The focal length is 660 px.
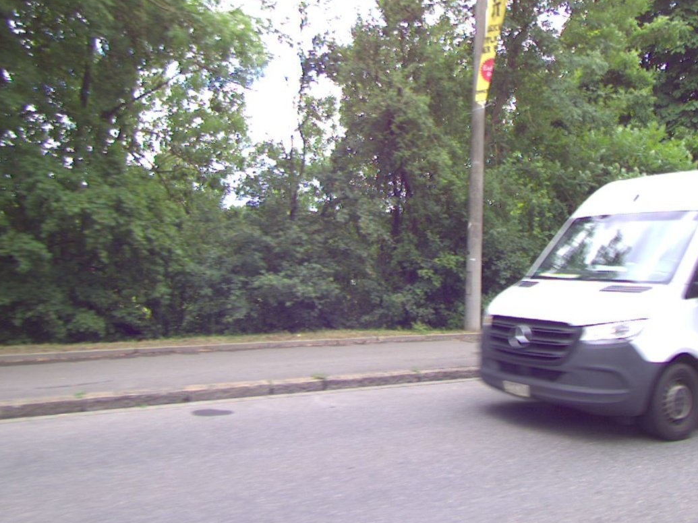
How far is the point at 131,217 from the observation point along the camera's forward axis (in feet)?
32.3

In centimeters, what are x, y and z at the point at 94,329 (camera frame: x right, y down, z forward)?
(-416, 108, 1080)

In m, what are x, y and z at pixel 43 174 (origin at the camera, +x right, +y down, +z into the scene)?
(-4.20, -1.16, 9.06)

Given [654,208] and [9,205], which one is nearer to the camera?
[654,208]

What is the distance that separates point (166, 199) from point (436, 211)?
5.29 m

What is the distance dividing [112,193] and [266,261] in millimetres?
3561

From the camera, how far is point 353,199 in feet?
39.7

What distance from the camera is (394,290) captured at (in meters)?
12.6

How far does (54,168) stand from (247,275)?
3553mm

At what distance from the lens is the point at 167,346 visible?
927 cm

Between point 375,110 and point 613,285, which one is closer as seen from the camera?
point 613,285

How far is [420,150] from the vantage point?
12.5 m

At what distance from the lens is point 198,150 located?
16.3 m

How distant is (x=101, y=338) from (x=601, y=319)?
21.4 feet

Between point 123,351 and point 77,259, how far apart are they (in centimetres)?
316

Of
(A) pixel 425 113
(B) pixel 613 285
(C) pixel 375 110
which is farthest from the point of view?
(A) pixel 425 113

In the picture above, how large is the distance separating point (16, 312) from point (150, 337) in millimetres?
2047

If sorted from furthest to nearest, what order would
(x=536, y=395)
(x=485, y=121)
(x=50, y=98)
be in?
(x=485, y=121) → (x=50, y=98) → (x=536, y=395)

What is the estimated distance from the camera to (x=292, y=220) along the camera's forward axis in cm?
1166

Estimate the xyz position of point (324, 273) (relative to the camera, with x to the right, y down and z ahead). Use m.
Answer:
(-0.43, 0.19, 11.31)

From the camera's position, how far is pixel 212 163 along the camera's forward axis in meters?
17.8

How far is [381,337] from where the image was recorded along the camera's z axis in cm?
1083

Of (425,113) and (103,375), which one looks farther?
(425,113)
